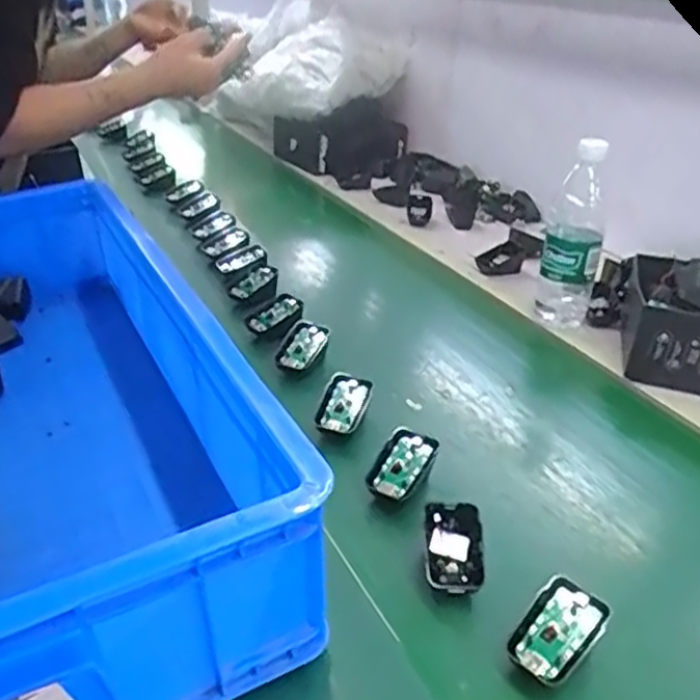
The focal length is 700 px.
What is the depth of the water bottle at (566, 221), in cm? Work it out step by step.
Endpoints: (591, 138), (558, 326)
True span ~ 23.2 cm
Apparent span = sqrt((591 - 558)**2 + (326 - 138)**2) = 191 px
Depth = focal length * true span / apparent span = 700 * 23.2 / 191 = 85.0 cm
